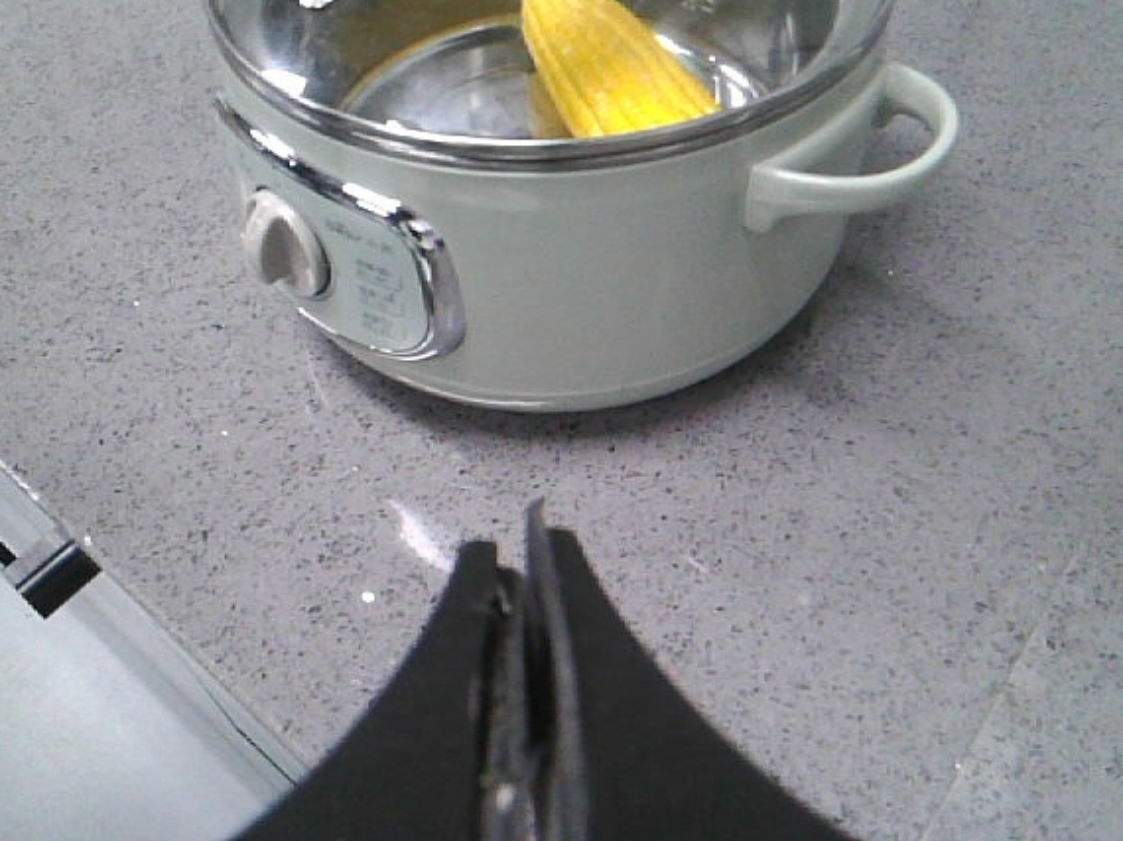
If you nudge a selection box from the metal knob to the corn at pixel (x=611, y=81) on this image using arrow keys, do you press right or left? Answer: right
Which way would a fan aimed from the corn at the metal knob push the air, right or left as seen by the camera? Answer: left
